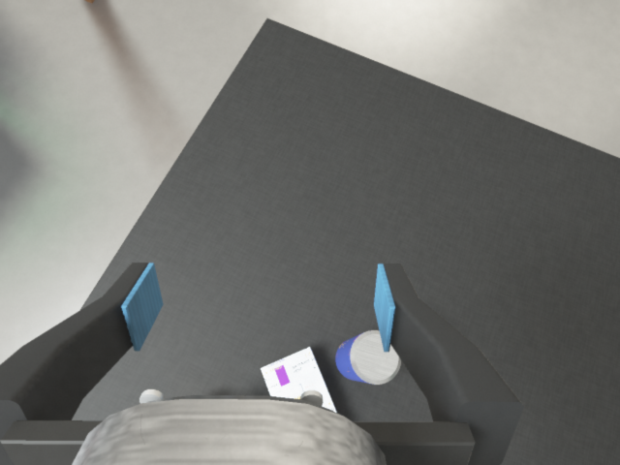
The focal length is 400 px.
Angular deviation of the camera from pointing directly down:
19 deg
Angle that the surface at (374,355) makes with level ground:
0 deg
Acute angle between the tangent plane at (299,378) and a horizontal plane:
0 deg
